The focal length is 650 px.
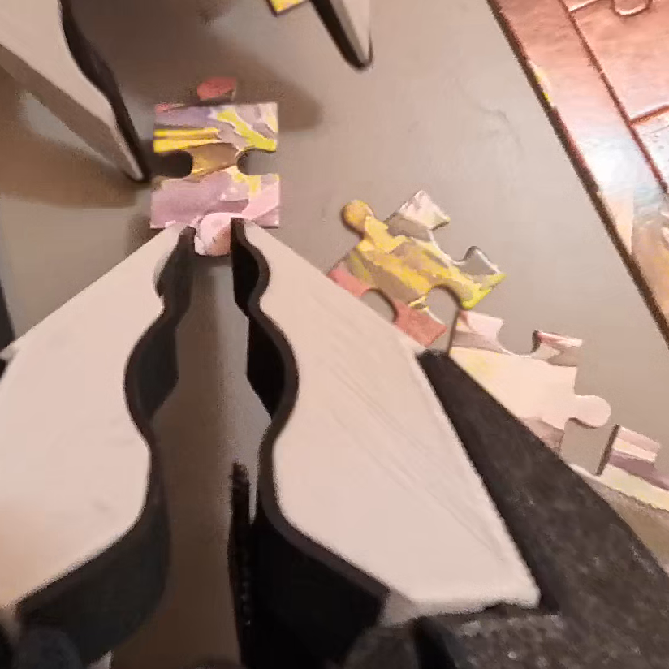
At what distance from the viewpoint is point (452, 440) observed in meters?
0.086

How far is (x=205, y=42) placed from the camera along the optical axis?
17.4cm

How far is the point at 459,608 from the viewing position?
0.068 m

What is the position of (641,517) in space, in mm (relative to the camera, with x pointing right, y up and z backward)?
(71, -44, -179)

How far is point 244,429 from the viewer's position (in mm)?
168

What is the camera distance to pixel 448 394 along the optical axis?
9.2cm

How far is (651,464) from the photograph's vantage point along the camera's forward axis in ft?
0.591

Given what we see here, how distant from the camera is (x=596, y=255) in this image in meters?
0.183

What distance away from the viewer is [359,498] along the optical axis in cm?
7.6

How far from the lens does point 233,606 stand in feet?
0.540
